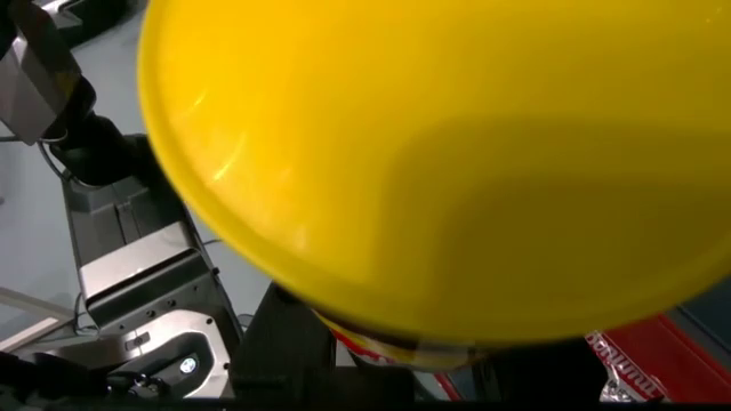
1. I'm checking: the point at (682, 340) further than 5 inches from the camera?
yes
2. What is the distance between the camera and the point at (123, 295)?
approximately 17.9 inches
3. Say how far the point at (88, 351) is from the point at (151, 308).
approximately 2.8 inches
